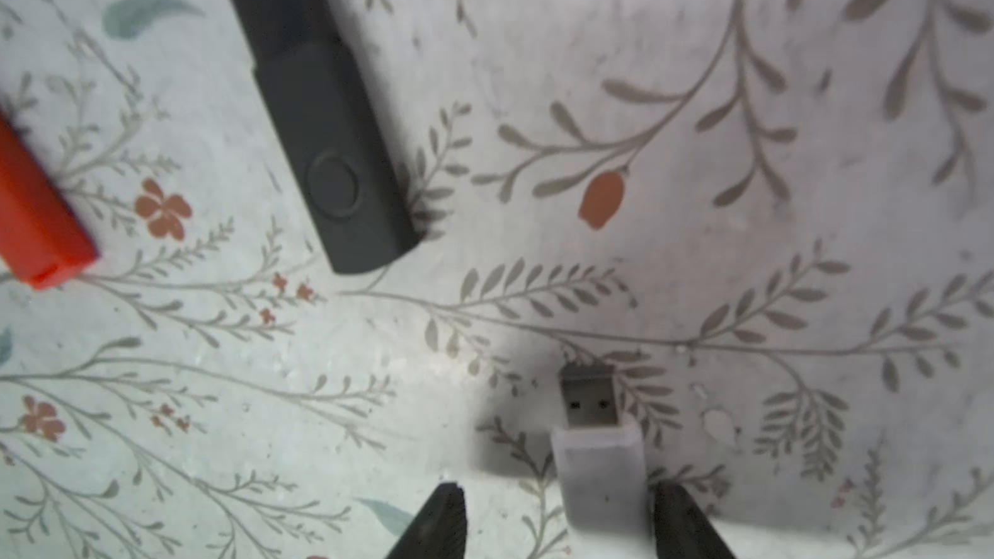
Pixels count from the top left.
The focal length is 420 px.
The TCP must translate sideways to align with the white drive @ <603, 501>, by one centimetre to the right.
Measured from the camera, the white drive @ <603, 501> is ten centimetres away.
